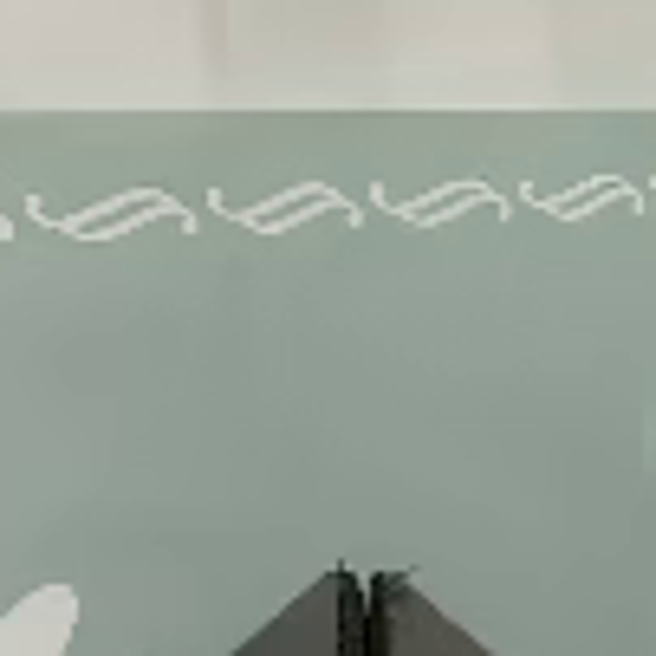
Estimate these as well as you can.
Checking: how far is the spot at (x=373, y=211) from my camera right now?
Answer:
That's 30.8 cm.
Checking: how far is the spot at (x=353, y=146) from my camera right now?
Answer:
That's 30.7 cm.
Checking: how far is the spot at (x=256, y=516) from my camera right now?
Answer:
That's 29.6 cm.
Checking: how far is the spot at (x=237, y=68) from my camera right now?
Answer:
That's 29.7 cm.
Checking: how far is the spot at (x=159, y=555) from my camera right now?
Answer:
That's 28.7 cm.
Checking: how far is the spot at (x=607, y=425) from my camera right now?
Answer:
That's 33.2 cm.
